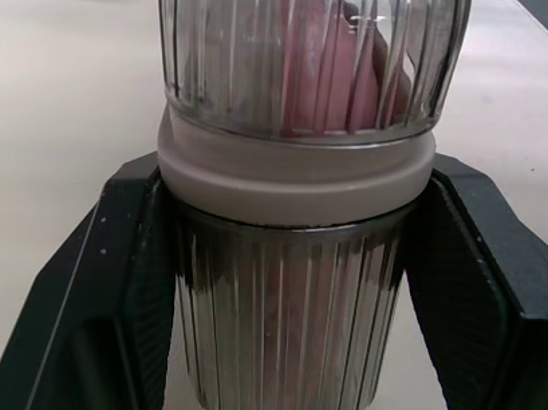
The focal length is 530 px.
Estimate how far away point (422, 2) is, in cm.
6.5
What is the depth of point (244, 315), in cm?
7.9
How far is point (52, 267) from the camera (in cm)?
6.3
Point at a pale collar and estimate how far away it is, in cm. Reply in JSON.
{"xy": [294, 178], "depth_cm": 6.7}
